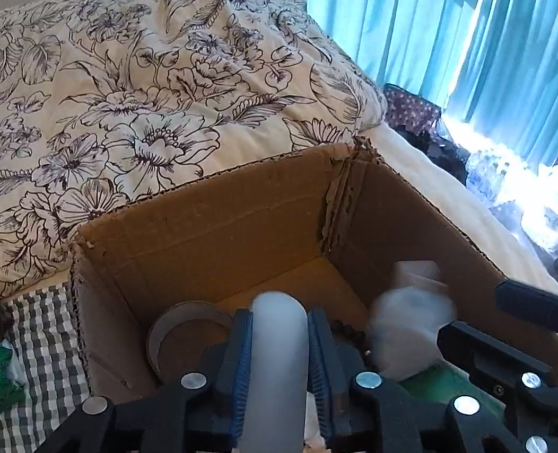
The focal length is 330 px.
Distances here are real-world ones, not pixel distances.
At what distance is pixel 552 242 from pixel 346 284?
1.59 metres

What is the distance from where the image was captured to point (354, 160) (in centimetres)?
25.3

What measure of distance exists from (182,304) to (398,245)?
0.622 ft

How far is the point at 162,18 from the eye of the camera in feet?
1.39

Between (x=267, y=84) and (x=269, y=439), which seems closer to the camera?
(x=269, y=439)

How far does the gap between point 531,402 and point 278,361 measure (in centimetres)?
8.4

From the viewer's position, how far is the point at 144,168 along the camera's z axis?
13.43 inches

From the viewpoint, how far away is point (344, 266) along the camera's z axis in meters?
0.33

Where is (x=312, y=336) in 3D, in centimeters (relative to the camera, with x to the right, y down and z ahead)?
(1.1, 3.5, 10.1)

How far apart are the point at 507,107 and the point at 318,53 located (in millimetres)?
1852

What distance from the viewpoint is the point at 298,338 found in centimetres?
10.4

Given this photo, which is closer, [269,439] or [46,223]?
[269,439]

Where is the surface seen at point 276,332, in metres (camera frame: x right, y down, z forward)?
(-0.001, 0.035, 0.104)

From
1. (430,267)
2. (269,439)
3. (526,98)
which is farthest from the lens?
(526,98)

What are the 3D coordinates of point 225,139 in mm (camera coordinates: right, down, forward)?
(-61, -100, 363)

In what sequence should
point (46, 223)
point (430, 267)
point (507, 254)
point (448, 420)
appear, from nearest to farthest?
point (448, 420) < point (430, 267) < point (46, 223) < point (507, 254)

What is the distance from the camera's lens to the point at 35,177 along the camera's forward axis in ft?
0.99

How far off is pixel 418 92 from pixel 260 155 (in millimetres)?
1837

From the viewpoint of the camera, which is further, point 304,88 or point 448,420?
point 304,88

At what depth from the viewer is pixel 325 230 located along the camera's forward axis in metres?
0.31

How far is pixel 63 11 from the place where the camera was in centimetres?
39.4

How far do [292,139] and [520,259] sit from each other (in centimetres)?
35.7

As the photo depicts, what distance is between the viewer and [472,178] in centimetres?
148.7
